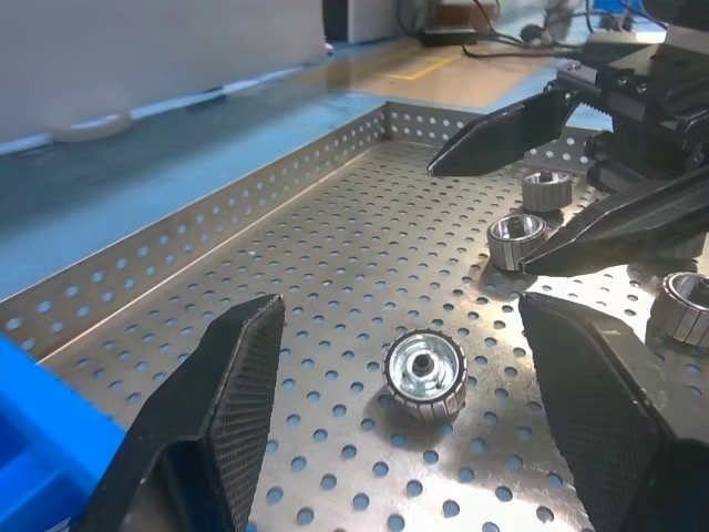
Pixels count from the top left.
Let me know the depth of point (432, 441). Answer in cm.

Roughly 18.0 centimeters.

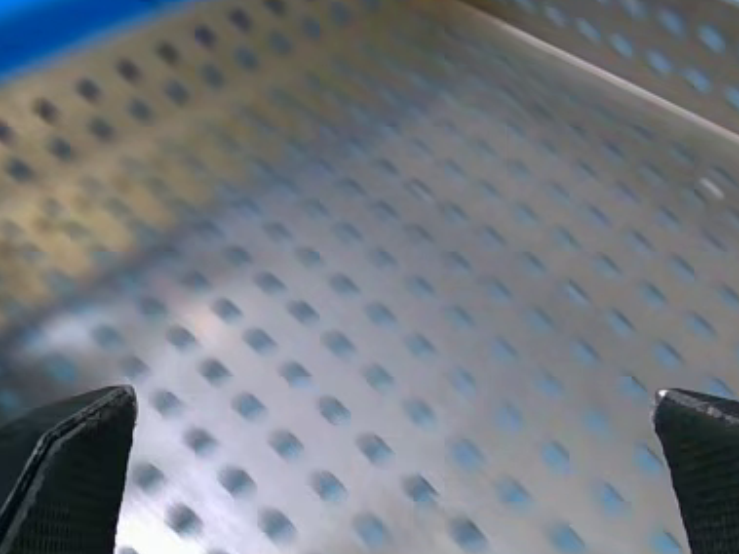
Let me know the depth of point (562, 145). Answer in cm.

Roughly 26.4 centimeters.

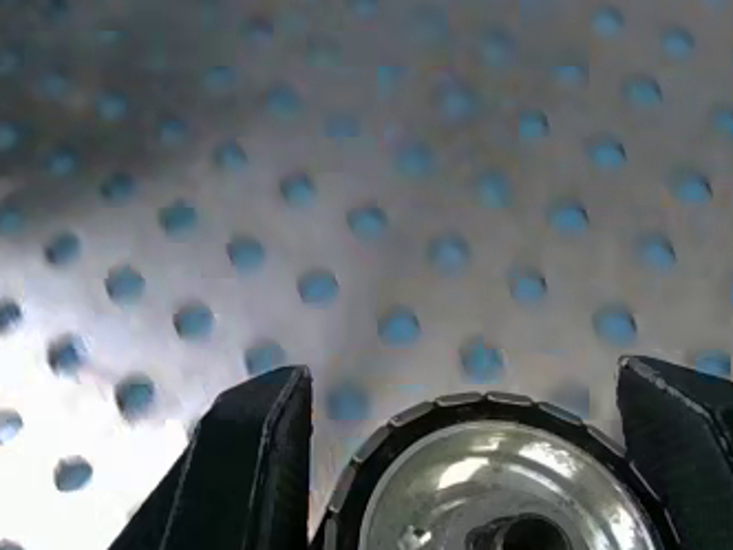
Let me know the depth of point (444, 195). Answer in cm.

Roughly 14.8 centimeters.

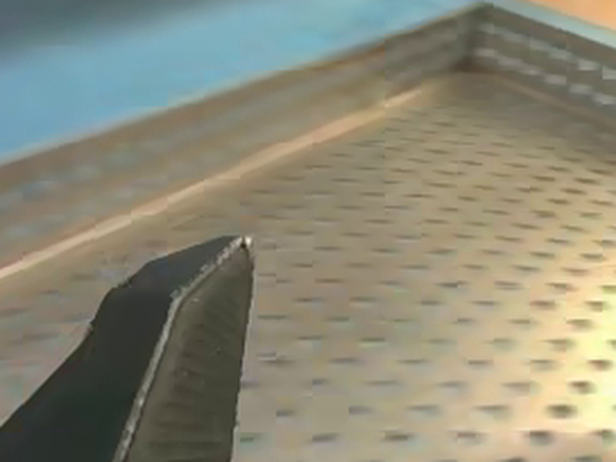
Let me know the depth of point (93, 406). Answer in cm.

Roughly 7.2 centimeters.

